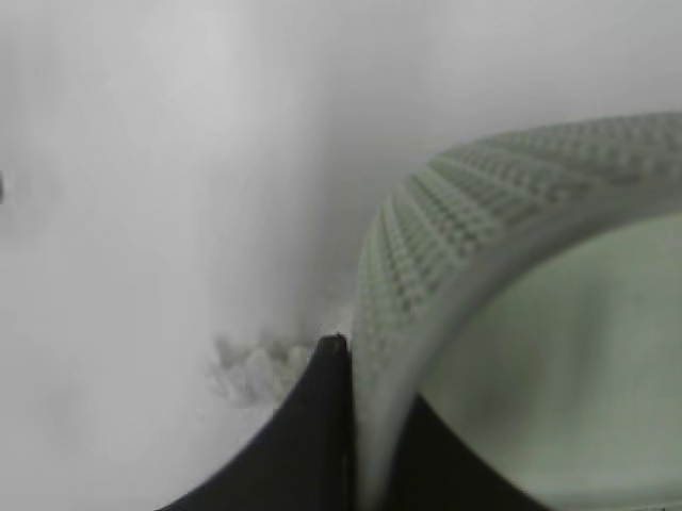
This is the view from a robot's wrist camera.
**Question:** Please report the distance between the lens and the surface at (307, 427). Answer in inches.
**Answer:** 3 in

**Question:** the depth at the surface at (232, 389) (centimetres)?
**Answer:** 25 cm

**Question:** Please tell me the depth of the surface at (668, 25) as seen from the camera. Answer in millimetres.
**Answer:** 245 mm

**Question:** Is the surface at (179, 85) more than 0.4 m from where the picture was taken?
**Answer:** no

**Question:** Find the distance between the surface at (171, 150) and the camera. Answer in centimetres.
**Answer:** 24 cm

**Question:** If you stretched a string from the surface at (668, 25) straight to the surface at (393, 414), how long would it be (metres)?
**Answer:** 0.25 m

